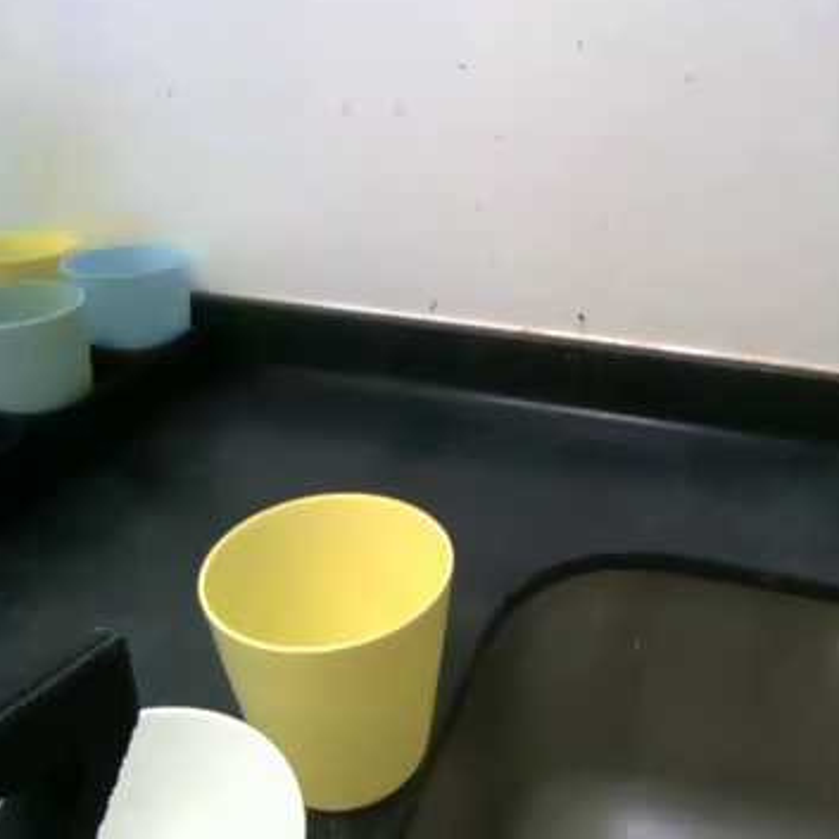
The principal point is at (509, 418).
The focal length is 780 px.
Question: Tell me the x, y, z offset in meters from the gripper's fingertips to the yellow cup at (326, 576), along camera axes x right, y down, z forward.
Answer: (-0.067, 0.027, 0.184)

